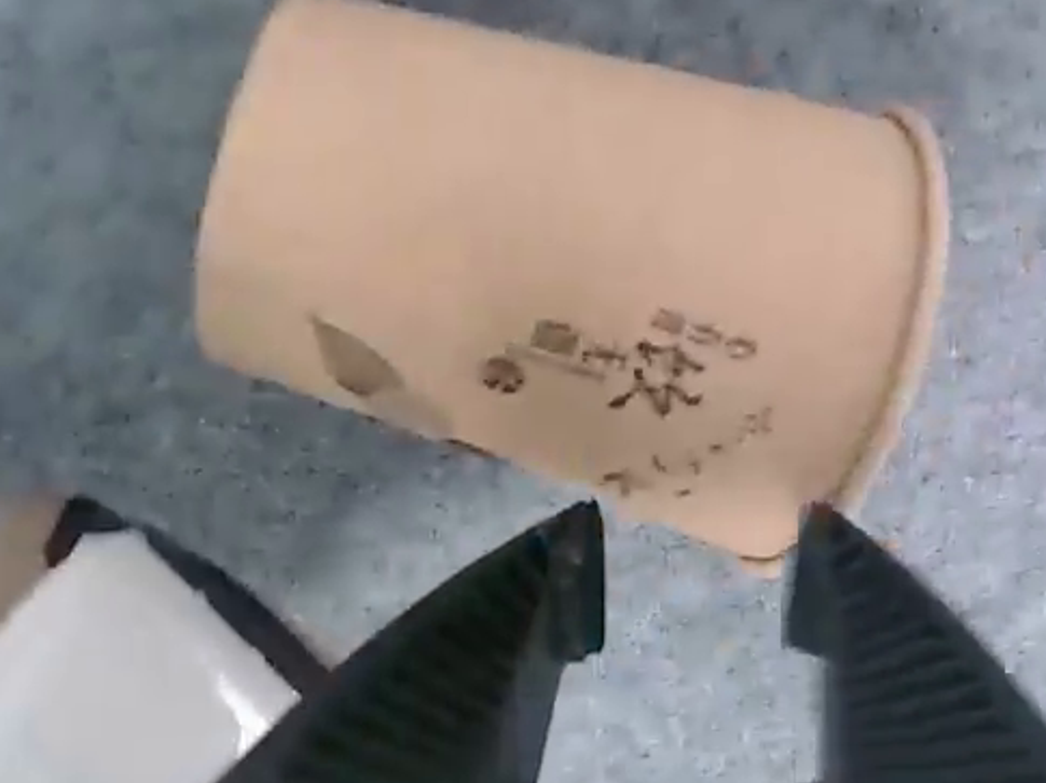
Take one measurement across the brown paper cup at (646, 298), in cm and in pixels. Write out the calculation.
Actual span ≈ 9.1 cm
Opposite edges: (205, 208), (923, 355)
Apparent span = √((923 - 205)² + (355 - 208)²) = 733 px
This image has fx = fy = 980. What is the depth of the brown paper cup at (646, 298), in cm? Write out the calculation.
Depth = focal length · actual span / apparent span = 980 · 9.1 / 733 = 12.2 cm
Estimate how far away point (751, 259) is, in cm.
12.1
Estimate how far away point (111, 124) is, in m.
0.151
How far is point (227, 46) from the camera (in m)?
0.151
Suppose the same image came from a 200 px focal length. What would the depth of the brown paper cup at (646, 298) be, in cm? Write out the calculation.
Depth = focal length · actual span / apparent span = 200 · 9.1 / 733 = 2.5 cm
